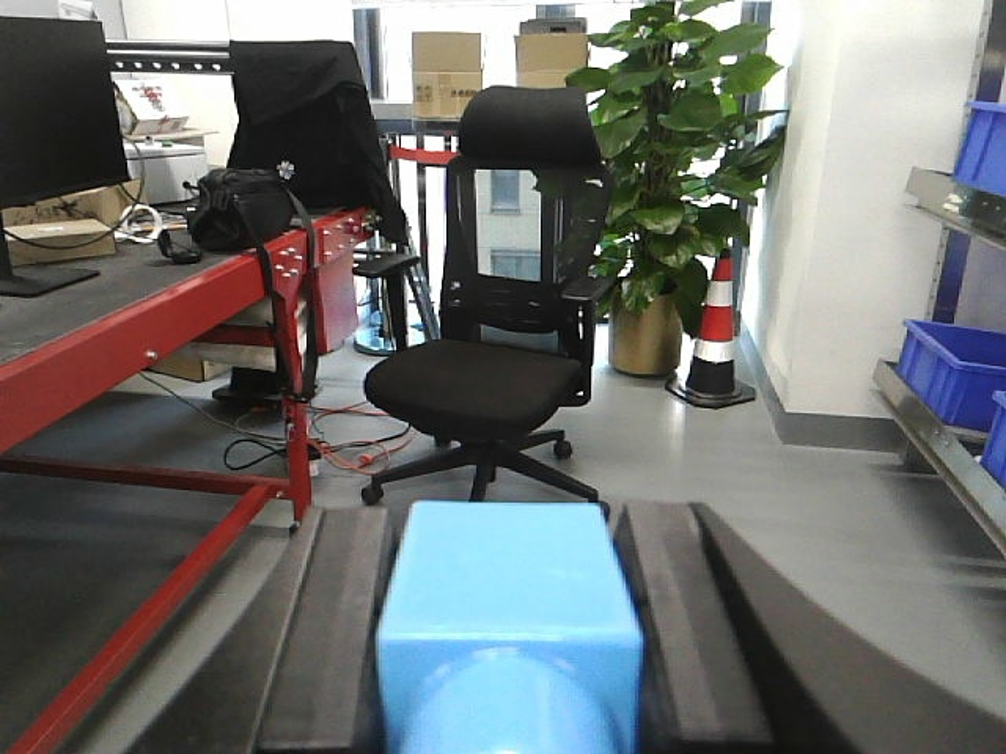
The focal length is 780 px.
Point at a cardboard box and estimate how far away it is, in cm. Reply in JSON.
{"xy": [546, 55], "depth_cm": 263.1}
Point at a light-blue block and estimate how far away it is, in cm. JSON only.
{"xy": [511, 636], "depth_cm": 8.1}
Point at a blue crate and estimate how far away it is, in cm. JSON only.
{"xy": [980, 168], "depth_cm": 158.3}
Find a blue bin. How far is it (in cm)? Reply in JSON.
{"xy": [994, 456], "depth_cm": 155.2}
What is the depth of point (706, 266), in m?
2.598
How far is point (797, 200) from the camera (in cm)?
231.5
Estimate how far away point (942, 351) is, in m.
1.776
